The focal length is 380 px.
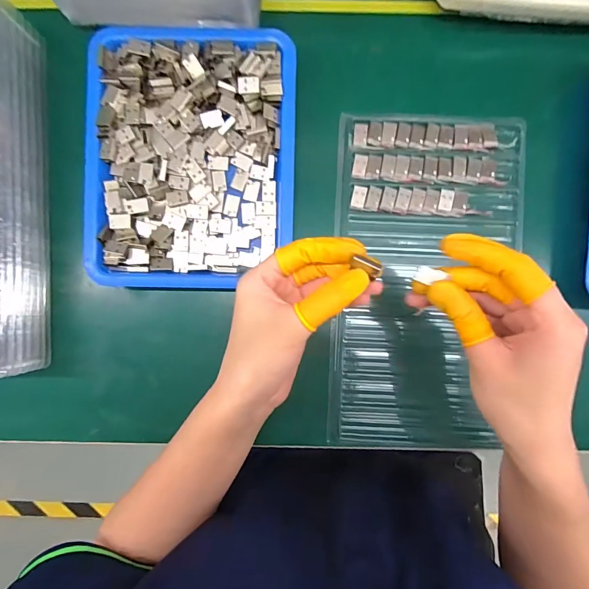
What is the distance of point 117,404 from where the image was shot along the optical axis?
33.5 centimetres

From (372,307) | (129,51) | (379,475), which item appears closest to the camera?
(129,51)

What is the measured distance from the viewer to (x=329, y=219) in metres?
0.343

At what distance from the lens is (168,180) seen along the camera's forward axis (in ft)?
1.084

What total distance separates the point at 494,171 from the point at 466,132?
1.66 inches

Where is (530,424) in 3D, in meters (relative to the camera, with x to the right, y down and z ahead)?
(0.132, 0.073, 0.207)

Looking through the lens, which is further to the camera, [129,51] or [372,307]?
[372,307]

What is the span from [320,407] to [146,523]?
0.159m

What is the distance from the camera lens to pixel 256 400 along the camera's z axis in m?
0.236

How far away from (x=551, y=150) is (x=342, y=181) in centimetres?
19.6

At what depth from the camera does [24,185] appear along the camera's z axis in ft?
1.044

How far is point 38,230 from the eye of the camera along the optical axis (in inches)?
13.07

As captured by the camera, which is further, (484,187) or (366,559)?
(484,187)

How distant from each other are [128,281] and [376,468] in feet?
0.981

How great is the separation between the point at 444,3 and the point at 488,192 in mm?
161

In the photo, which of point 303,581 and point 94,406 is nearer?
point 303,581

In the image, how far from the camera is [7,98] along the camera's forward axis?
307 mm

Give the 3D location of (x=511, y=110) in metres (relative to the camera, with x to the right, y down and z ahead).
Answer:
(0.201, -0.170, 0.352)

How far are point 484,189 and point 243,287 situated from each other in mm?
235

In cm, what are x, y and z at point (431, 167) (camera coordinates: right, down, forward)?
(12.0, -11.1, 33.2)

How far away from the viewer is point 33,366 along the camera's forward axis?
0.322 meters

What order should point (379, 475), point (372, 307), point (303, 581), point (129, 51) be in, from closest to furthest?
point (303, 581)
point (129, 51)
point (379, 475)
point (372, 307)

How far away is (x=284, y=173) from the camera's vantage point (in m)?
0.319
